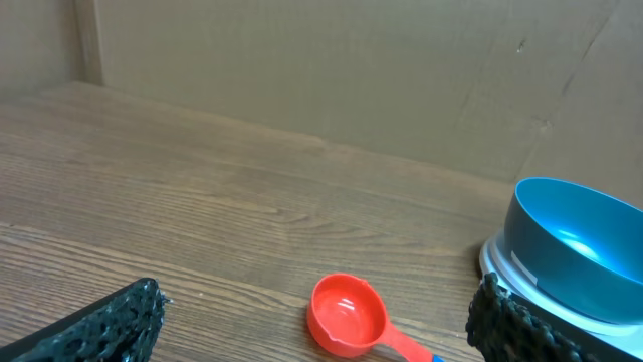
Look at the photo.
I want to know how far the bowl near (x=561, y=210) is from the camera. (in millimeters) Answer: 384 millimetres
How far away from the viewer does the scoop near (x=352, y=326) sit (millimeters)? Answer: 268 millimetres
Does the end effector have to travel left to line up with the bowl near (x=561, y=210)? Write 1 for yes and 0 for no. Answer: 0
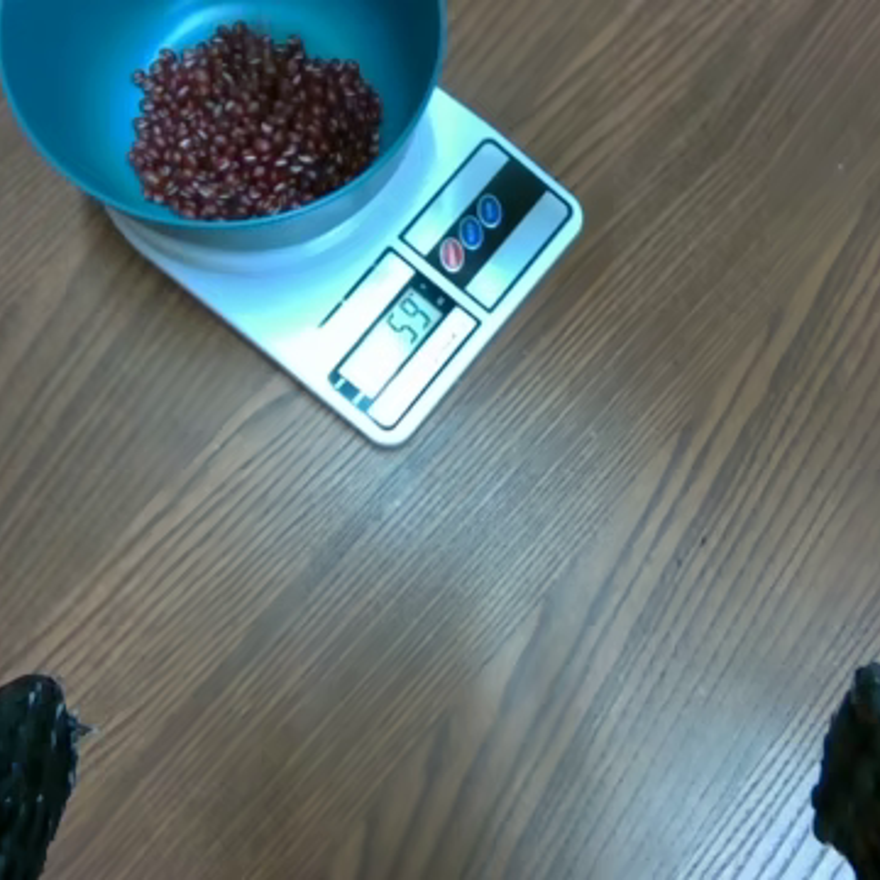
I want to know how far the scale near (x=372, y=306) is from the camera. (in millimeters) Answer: 362 millimetres
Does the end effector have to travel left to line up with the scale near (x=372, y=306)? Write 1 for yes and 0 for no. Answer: 1
